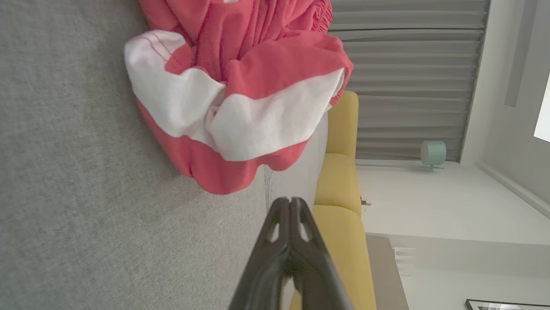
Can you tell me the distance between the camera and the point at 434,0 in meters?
3.17

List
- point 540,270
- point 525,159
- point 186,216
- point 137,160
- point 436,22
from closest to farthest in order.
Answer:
point 137,160 < point 186,216 < point 540,270 < point 525,159 < point 436,22

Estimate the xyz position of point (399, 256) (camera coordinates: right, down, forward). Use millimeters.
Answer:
(893, 727, 1870)

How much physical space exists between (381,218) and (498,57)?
8.205ft

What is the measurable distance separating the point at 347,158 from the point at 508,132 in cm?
192.9

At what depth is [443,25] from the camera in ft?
10.54

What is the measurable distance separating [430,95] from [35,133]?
13.081 feet

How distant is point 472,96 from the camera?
328.7 centimetres

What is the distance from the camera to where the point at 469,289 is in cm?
167.9

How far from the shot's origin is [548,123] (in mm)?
2459

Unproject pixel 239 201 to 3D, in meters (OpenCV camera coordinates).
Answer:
(-0.038, 0.050, 0.298)

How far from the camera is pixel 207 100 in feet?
0.49

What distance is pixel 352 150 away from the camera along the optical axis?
292.9cm

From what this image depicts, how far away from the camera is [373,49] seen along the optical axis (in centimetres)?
344.8

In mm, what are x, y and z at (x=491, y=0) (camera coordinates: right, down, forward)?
(2339, -1678, 2960)

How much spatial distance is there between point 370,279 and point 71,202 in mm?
1281

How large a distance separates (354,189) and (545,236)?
1.45 metres

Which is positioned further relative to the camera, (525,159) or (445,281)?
(525,159)

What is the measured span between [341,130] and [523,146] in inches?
75.37

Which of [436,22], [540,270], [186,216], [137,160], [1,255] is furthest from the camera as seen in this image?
[436,22]

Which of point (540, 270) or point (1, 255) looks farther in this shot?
point (540, 270)

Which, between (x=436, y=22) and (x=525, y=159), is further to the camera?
(x=436, y=22)

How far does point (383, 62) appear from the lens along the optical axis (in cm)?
346.3
